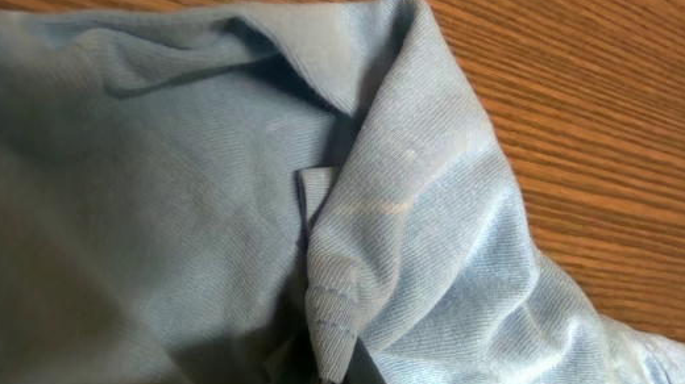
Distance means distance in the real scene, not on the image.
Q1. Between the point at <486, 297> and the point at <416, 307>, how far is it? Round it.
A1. Approx. 2 centimetres

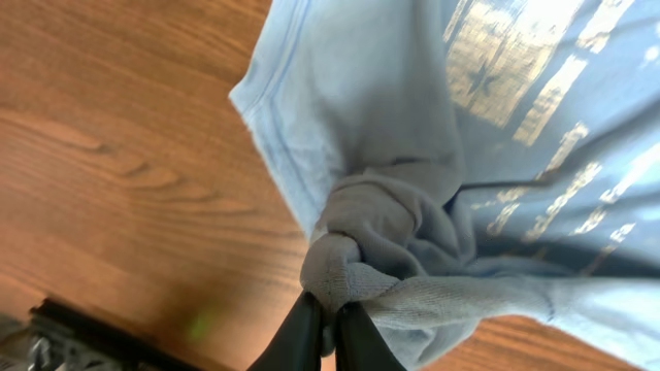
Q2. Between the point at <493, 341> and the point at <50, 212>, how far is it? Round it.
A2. Approx. 40 centimetres

